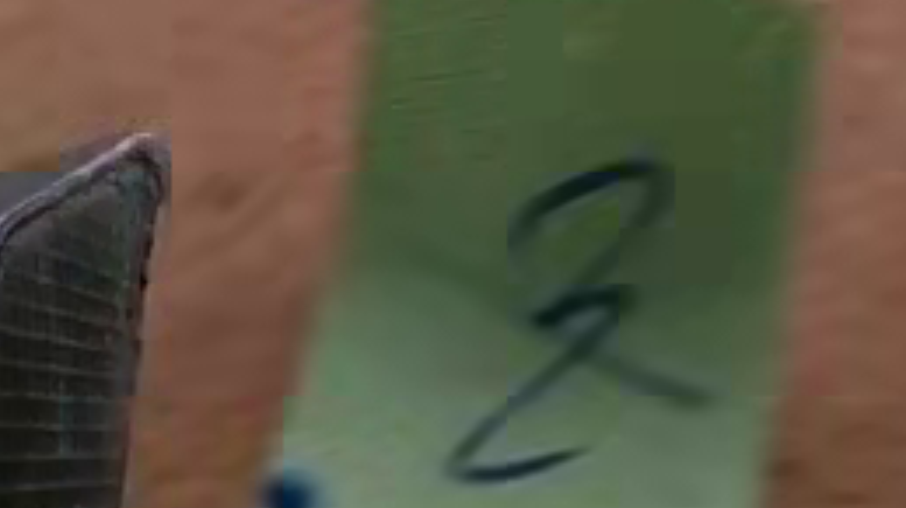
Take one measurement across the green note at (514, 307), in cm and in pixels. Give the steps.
True size ≈ 5.3 cm
Edges: (342, 267), (778, 370)
Apparent size = sqrt((778 - 342)^2 + (370 - 267)^2) = 448 px
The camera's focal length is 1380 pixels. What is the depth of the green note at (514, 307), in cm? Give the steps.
Depth = focal length * true size / apparent size = 1380 * 5.3 / 448 = 16.3 cm
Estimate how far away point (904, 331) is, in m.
0.155
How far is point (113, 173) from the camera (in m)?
0.093
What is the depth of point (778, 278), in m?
0.153
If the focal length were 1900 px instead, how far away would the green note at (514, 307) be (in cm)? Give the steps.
Depth = focal length * true size / apparent size = 1900 * 5.3 / 448 = 22.5 cm
